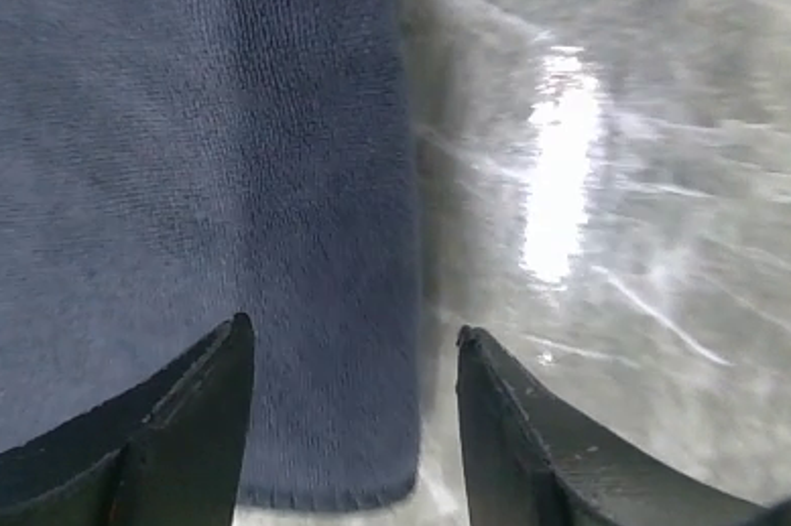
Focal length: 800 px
- the towel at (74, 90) horizontal offset from tool tip (centimeters): left 5.9
- the towel forward separation from the fingertips along the gripper's pointing direction (centimeters): 4.6
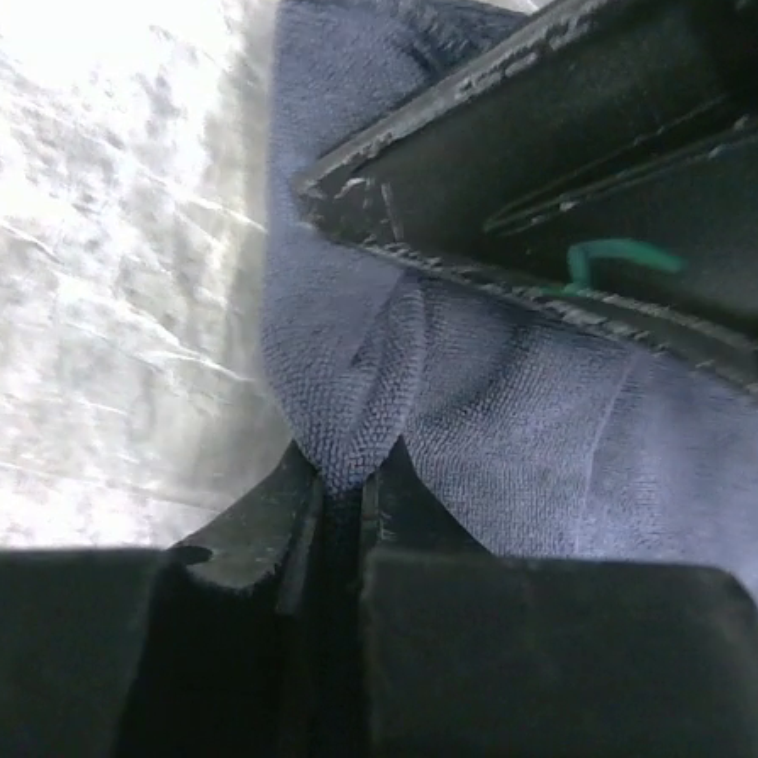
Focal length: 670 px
- the dark navy-blue towel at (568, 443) horizontal offset from tool tip (centimeters): right 5.4
- the dark navy-blue towel forward separation from the fingertips along the gripper's pointing direction (centimeters): 0.8
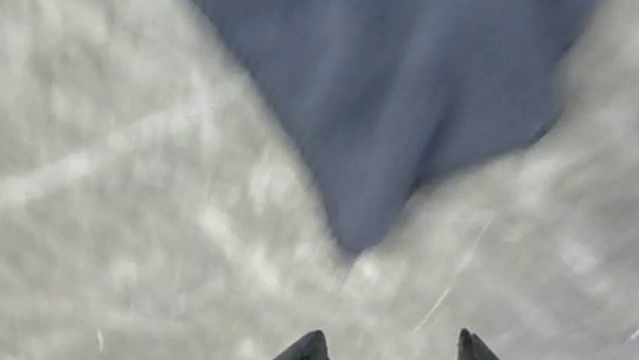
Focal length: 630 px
- the grey cloth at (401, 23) forward separation from the fingertips along the gripper's pointing direction (centimeters): 12.7
